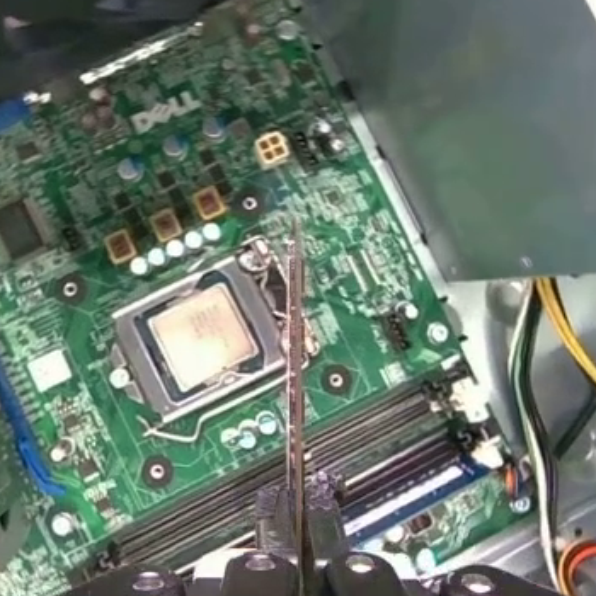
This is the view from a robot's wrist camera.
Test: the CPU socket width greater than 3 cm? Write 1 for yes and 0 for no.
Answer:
1
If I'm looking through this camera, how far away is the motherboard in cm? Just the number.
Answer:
25.2
